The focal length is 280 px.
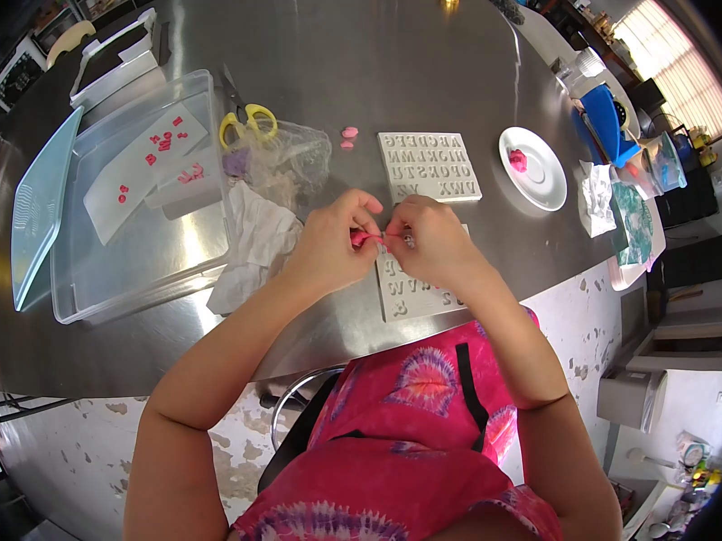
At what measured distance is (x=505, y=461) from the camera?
362 millimetres

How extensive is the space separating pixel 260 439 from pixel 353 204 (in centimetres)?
112.0

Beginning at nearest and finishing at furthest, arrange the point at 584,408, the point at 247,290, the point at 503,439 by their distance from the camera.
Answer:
the point at 247,290 → the point at 503,439 → the point at 584,408

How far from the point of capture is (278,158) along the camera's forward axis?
11.47 inches

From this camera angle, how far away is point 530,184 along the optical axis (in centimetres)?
36.3

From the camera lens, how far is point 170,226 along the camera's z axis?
0.276 m

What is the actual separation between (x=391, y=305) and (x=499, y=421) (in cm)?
31.5

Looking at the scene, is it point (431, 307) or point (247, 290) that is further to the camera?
point (431, 307)

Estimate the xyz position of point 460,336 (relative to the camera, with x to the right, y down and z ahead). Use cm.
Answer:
(18.8, 12.3, 48.8)

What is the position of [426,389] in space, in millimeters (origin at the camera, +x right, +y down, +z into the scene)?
(104, 185, 395)

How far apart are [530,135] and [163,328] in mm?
617

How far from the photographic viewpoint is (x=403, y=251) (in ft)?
0.907

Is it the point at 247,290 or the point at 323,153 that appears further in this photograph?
the point at 323,153

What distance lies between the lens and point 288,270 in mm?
251

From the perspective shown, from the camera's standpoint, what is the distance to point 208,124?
30.1 centimetres

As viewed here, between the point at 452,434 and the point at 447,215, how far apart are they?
0.282m

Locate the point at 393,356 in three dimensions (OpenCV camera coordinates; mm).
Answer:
(54, 139, 432)

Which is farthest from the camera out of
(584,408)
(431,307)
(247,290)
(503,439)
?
(584,408)

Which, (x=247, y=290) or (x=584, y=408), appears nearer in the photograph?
(x=247, y=290)

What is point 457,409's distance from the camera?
1.330ft

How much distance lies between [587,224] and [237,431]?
134.9 centimetres

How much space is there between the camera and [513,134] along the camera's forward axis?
14.37 inches

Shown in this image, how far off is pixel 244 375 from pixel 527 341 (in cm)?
28.6
